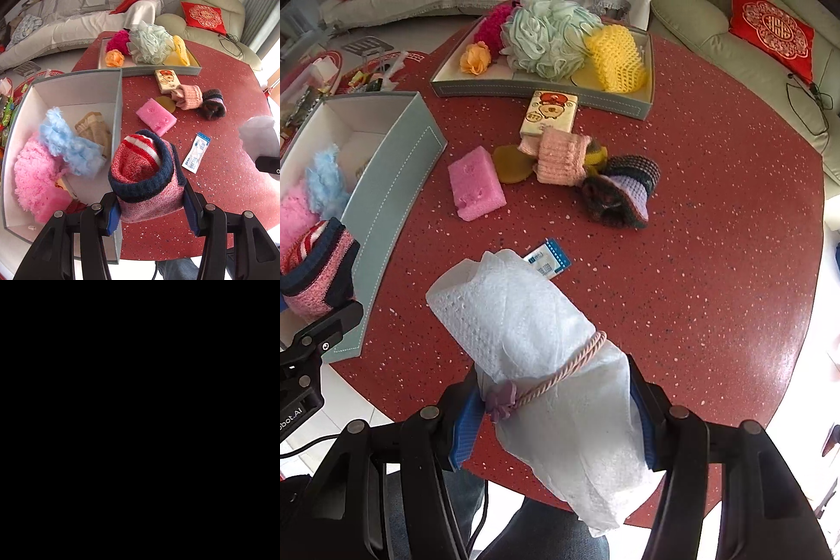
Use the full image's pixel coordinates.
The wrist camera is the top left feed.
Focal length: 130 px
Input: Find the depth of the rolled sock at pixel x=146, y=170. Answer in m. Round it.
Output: around 0.09 m
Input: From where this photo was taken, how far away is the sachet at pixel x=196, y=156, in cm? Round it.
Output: around 26 cm
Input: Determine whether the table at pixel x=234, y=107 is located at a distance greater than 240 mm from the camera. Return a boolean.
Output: true
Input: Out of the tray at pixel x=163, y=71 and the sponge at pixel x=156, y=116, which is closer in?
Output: the sponge
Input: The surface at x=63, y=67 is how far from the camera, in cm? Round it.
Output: around 109 cm
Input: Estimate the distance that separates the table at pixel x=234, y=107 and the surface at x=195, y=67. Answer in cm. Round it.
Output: around 17 cm
